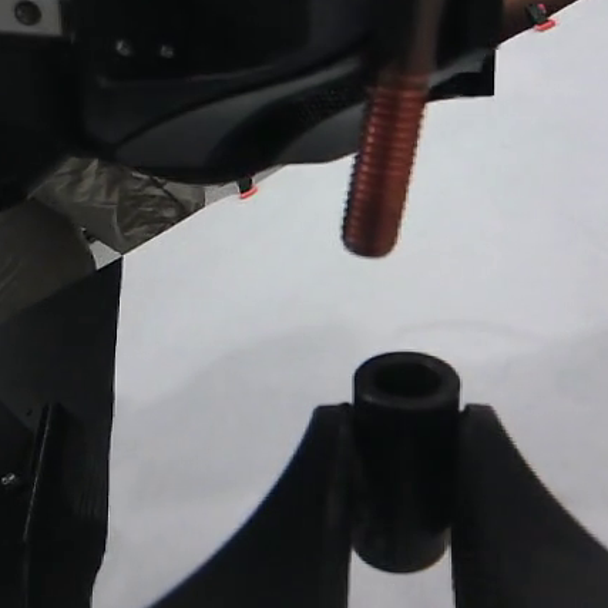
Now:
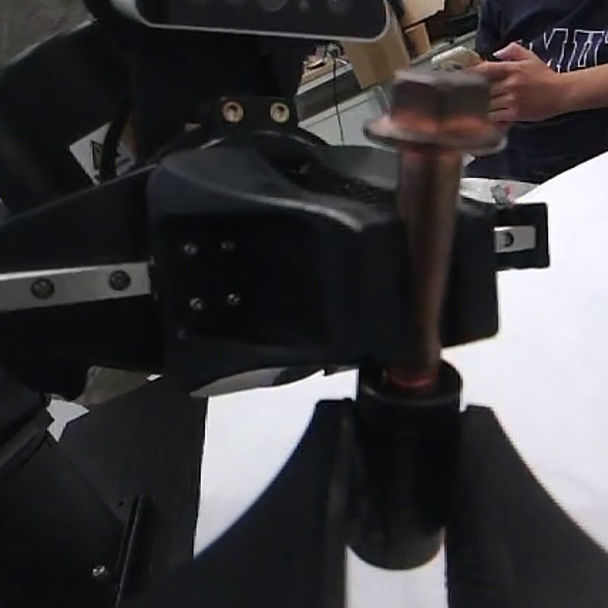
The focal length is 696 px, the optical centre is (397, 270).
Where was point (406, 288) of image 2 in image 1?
moved
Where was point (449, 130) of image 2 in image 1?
moved
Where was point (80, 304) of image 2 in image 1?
moved
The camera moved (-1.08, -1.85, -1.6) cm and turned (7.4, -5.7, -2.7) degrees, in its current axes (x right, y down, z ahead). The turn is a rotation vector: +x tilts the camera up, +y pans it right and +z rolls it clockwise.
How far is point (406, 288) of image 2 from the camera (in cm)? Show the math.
Same point in image 1: it moved, so can't triangulate
Depth: about 10.3 cm
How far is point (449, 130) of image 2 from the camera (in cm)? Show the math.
Same point in image 1: it moved, so can't triangulate
Depth: about 8.9 cm
